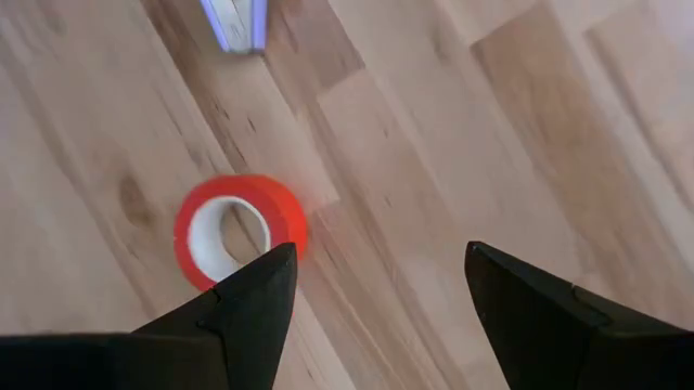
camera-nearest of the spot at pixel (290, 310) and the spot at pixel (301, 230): the spot at pixel (290, 310)
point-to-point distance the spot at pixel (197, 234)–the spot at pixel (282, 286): 10.6 cm
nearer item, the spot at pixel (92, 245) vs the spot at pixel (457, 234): the spot at pixel (457, 234)
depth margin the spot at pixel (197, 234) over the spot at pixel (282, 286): 8.7 cm
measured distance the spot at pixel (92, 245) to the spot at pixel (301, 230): 14.0 cm
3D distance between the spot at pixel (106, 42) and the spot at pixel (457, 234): 22.4 cm
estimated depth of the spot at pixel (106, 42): 20.1 cm
